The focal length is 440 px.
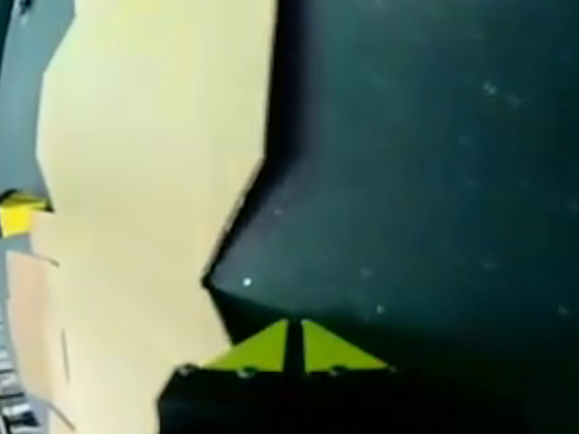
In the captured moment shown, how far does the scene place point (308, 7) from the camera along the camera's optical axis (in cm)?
10.5

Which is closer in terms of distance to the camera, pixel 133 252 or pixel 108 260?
pixel 133 252

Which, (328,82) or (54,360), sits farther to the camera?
(54,360)

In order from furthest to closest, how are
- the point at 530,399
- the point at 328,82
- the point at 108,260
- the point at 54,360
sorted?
the point at 54,360
the point at 108,260
the point at 328,82
the point at 530,399

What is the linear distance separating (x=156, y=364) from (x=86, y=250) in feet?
0.301

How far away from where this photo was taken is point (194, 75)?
14.0cm

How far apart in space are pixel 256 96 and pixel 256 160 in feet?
0.058

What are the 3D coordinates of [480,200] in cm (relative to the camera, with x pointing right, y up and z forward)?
(3.6, 0.2, 7.7)

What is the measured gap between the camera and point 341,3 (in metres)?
0.097

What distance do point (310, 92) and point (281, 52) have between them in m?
0.017

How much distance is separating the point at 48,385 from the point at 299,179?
334 mm

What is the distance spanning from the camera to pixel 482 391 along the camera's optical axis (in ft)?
0.249

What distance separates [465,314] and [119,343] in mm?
172

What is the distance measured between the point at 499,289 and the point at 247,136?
0.250 ft

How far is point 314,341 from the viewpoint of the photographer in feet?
0.315

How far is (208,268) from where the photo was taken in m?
0.138

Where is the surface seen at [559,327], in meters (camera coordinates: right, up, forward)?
(0.048, -0.021, 0.065)

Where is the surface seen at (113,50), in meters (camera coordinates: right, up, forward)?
(-0.091, 0.083, 0.197)

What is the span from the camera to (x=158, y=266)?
161 millimetres

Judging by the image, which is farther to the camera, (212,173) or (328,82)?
(212,173)

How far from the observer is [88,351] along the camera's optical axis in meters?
0.237

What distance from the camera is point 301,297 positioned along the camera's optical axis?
4.36 inches

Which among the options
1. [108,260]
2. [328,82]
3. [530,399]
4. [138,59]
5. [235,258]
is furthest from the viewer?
[108,260]
